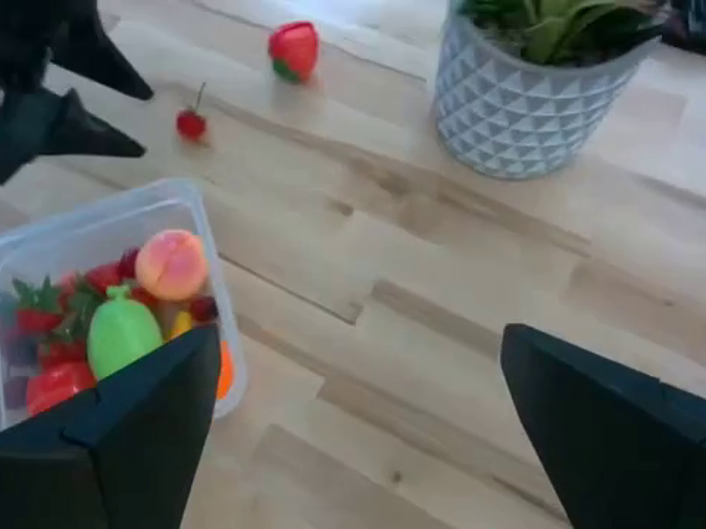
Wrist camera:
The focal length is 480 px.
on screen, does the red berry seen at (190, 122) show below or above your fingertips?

The red berry seen at (190, 122) appears above the fingertips in the picture.

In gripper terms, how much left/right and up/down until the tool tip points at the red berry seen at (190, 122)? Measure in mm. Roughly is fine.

Move 134 mm to the left and 25 mm up to align with the red berry seen at (190, 122).

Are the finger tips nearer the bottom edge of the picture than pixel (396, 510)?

No.

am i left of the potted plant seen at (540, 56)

Yes

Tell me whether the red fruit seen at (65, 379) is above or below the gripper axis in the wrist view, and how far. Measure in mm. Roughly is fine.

Target offset 124 mm down.

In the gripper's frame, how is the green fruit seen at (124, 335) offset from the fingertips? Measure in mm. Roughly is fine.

In the tool frame, the offset from the fingertips to the green fruit seen at (124, 335) is 144 mm to the left, 96 mm down and 175 mm forward.

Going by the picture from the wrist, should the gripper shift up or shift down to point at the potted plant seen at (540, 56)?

Go up to aim at the potted plant seen at (540, 56).

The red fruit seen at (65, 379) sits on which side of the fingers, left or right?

It's left for the red fruit seen at (65, 379).

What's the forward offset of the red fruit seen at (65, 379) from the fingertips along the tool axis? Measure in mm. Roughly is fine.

Roughly 166 mm.

